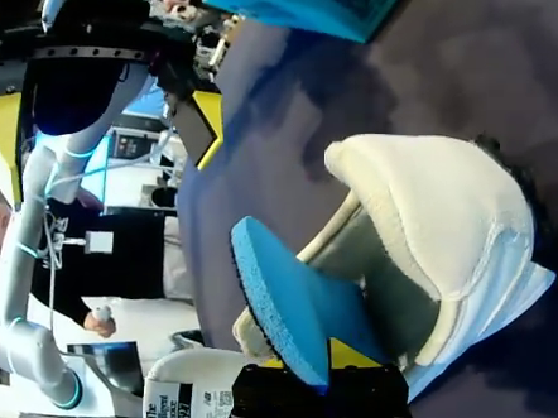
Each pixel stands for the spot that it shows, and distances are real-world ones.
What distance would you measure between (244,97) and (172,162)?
145.17 inches

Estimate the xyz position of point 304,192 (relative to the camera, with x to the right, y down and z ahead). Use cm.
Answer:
(2.6, -1.7, 27.3)

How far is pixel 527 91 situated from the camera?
0.096 metres

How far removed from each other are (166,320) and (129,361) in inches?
28.31

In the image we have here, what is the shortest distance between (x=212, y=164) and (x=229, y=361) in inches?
19.69

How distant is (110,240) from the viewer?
0.864m

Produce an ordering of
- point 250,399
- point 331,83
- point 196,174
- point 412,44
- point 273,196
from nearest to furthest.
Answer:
point 250,399 < point 412,44 < point 331,83 < point 273,196 < point 196,174

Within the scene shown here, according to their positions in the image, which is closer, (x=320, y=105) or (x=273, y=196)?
(x=320, y=105)

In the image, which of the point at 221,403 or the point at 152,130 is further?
the point at 152,130

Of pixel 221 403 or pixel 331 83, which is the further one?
pixel 331 83

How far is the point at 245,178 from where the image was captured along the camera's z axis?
1.334 feet

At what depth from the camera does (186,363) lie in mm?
114

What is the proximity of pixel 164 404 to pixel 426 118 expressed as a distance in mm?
240

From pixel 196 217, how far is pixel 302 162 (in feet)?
1.451

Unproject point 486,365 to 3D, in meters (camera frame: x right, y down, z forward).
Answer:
(0.119, 0.090, 0.099)

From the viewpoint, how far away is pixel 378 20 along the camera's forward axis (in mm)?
196

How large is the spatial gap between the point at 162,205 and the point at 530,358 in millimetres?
3728

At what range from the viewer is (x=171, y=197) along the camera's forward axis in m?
3.481

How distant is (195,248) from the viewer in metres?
0.639

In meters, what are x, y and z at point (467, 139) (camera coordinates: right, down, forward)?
(0.116, -0.049, 0.133)

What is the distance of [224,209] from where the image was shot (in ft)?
1.567

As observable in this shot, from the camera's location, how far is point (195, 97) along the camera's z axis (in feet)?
0.406

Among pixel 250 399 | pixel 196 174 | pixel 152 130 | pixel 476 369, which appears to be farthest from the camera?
pixel 152 130
